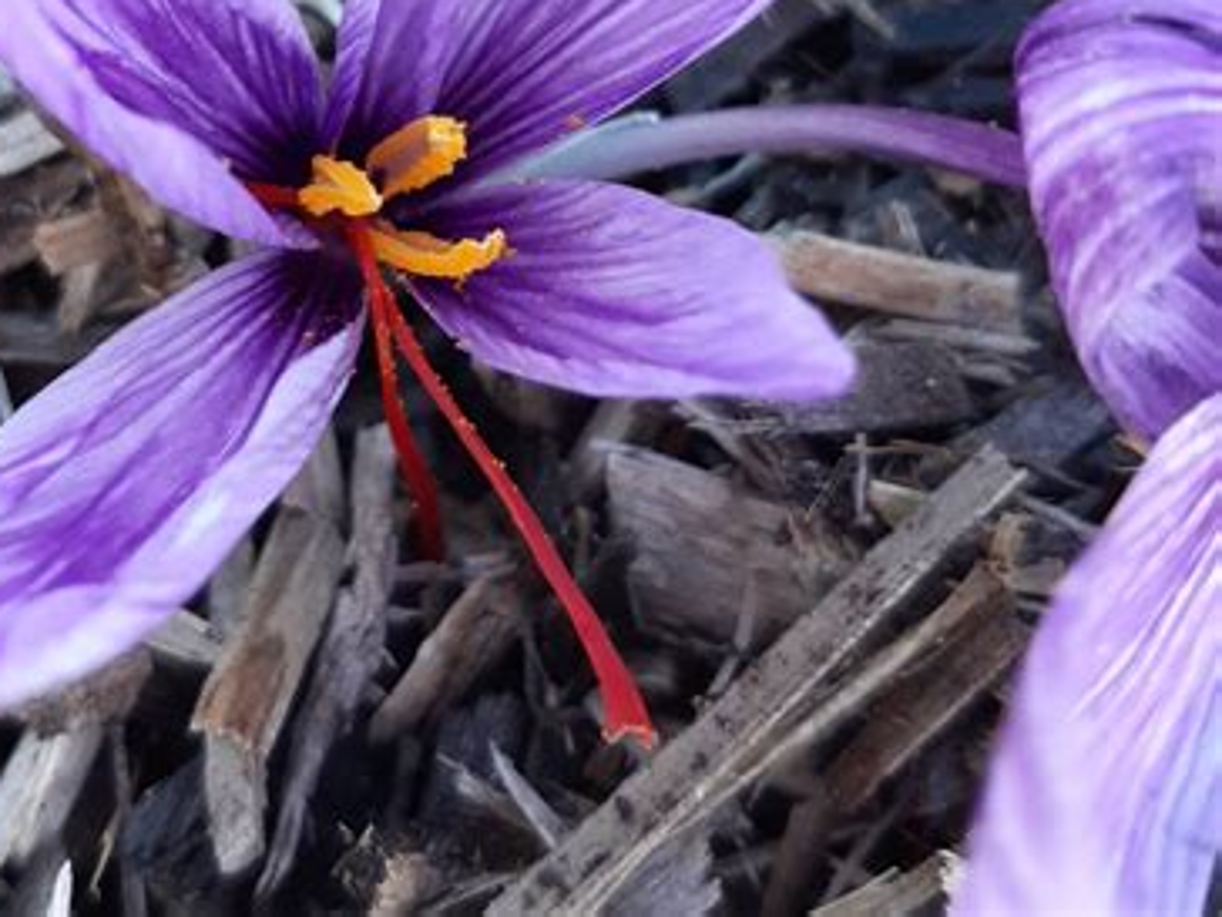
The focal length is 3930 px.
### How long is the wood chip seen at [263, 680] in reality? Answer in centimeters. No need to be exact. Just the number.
2

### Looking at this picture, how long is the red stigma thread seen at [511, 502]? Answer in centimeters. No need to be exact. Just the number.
3

